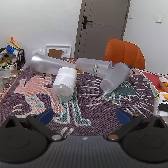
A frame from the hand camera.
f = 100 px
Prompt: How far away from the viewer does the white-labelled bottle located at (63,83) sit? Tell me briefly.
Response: Estimated at 9.7 inches.

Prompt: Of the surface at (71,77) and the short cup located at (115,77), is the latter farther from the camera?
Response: yes

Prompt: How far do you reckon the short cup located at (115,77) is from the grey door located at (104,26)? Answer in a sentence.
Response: I get 58.7 inches.

